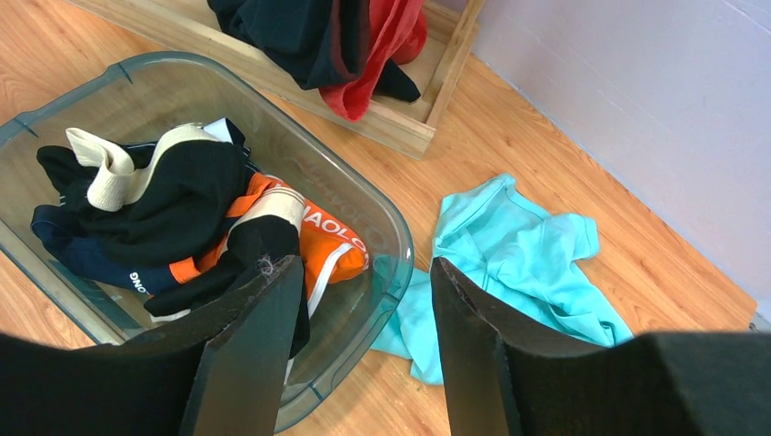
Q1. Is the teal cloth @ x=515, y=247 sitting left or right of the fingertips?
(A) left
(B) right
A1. B

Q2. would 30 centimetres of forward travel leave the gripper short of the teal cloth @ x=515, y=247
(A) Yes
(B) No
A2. B

